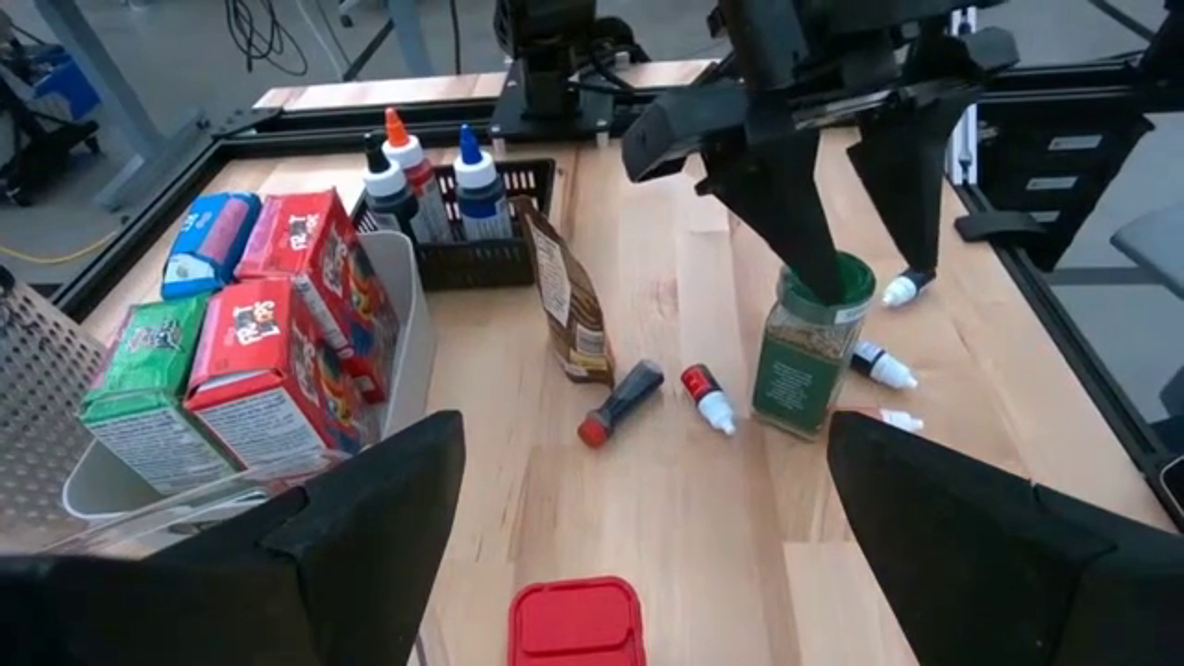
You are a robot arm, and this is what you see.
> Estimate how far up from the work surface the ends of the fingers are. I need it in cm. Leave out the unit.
21.4
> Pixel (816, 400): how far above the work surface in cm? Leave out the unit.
3.7
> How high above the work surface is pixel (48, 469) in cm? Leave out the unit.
4.6
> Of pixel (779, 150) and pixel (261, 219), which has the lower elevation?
pixel (261, 219)
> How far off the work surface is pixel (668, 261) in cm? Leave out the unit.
0.0
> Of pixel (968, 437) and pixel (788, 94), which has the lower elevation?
pixel (968, 437)
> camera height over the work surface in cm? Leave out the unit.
30.7
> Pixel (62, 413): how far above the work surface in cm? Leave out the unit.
5.7
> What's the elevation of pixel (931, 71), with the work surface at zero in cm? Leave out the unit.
18.3
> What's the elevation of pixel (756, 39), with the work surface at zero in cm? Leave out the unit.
21.1
